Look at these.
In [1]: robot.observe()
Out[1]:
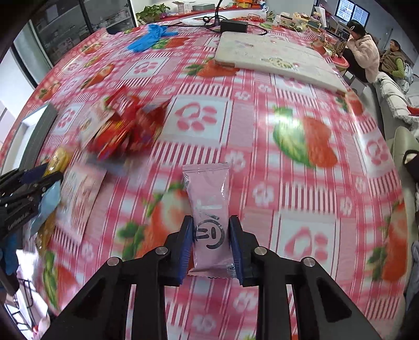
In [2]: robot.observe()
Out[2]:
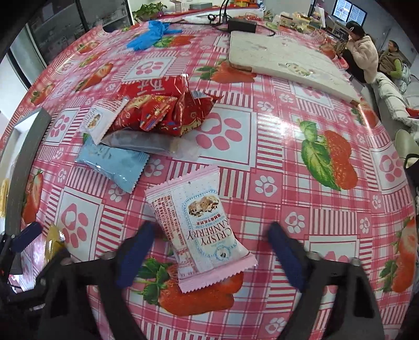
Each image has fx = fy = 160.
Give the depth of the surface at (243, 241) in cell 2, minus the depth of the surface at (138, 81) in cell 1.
-3.5 inches
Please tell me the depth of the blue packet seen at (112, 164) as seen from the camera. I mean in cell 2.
about 4.8 inches
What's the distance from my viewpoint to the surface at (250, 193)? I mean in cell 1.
about 5.4 inches
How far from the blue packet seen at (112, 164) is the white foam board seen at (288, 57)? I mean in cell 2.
about 12.0 inches
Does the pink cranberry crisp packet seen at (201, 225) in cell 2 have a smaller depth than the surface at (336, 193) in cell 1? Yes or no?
yes
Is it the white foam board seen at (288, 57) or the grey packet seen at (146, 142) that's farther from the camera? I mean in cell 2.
the white foam board
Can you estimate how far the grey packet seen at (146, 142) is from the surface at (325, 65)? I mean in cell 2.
about 14.2 inches
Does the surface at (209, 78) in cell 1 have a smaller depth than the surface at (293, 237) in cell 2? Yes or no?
no
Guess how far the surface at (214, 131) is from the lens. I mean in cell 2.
about 5.8 inches
